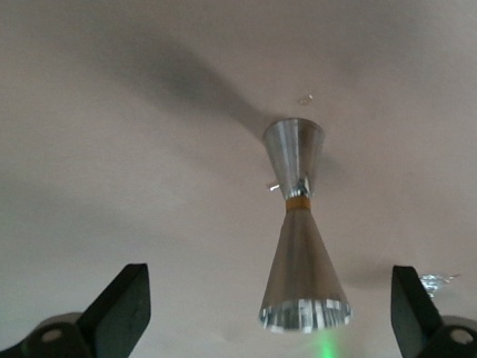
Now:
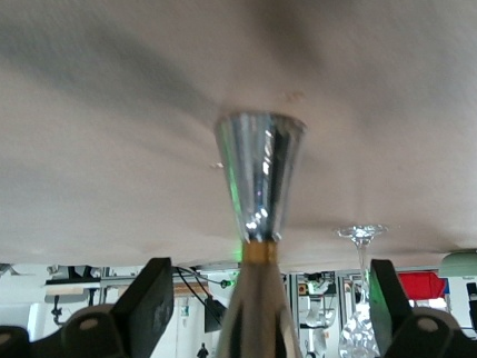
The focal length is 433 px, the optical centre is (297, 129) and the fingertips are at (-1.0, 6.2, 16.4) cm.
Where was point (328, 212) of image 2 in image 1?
[381, 253]
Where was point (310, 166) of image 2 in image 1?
[343, 180]
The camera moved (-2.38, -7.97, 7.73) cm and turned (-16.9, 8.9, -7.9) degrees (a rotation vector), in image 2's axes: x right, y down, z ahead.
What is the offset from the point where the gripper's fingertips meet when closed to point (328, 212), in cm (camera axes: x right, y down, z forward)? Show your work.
Match in image 1: (381, 253)
Lens distortion: small
Without the rotation = (381, 253) rotated by (16.9, -8.9, 7.9) degrees = (302, 127)
Parallax in y = 127 - 212 = -85 px
Pixels from centre = 127 - 129 = -2 px
Depth = (focal length · move down - pixels from centre · move ahead) / parallax = (433 · (-7.97) - (-2) · 7.73) / (-85) = (-3451.01 - (-15.46)) / (-85) = -3435.55 / (-85) = 40.4 cm
Right of the camera = (x - centre x) · depth / focal length = (328 - 297) · 40.4 / 433 = 2.9 cm
Down from the camera = (y - centre y) · depth / focal length = (212 - 129) · 40.4 / 433 = 7.7 cm
Offset = (right, down, depth) - fingertips = (2.9, 7.7, 40.4) - (-1.0, 6.2, 16.4) = (3.9, 1.5, 24.0) cm
Would the fingertips close on that exact spot? no
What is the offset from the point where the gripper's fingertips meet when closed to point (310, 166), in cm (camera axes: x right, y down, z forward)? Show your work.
Match in image 1: (343, 180)
Lens distortion: small
Without the rotation = (343, 180) rotated by (16.9, -8.9, 7.9) degrees = (277, 53)
Parallax in y = 53 - 166 = -113 px
Pixels from centre = 53 - 129 = -76 px
Depth = (focal length · move down - pixels from centre · move ahead) / parallax = (433 · (-7.97) - (-76) · 7.73) / (-113) = (-3451.01 - (-587.48)) / (-113) = -2863.53 / (-113) = 25.3 cm
Right of the camera = (x - centre x) · depth / focal length = (310 - 297) · 25.3 / 433 = 0.8 cm
Down from the camera = (y - centre y) · depth / focal length = (166 - 129) · 25.3 / 433 = 2.2 cm
Offset = (right, down, depth) - fingertips = (0.8, 2.2, 25.3) - (-1.0, 6.2, 16.4) = (1.8, -4.0, 8.9) cm
Would the fingertips close on that exact spot? no
